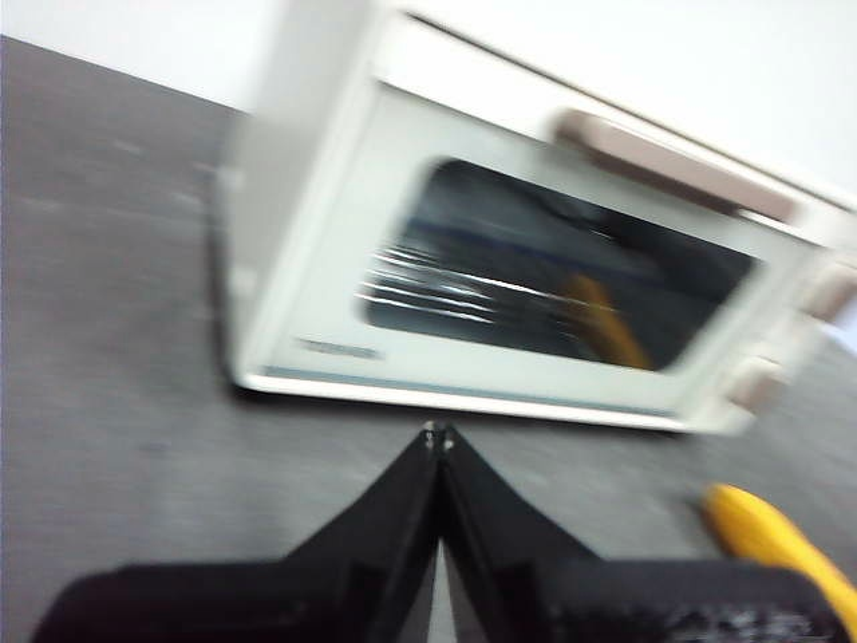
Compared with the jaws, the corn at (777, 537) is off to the right.
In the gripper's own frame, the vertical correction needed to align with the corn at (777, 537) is 16.7 cm down.
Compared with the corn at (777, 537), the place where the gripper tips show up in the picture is higher.
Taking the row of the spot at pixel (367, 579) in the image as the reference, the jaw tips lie above it.
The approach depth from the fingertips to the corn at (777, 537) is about 18.0 cm.
